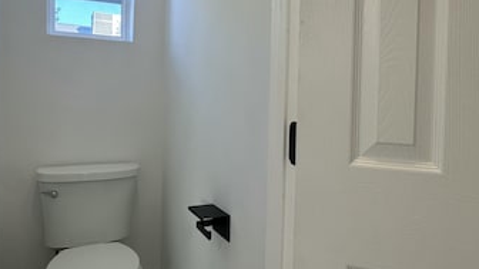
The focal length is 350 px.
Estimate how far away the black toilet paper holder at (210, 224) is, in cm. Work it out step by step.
Endpoints: (188, 206), (229, 241)
Real size ≈ 20.0 cm
Size in the image = sqrt((229 - 188)^2 + (241 - 206)^2) = 54 px
Distance = focal length * real size / size in the image = 350 * 20.0 / 54 = 129.6 cm
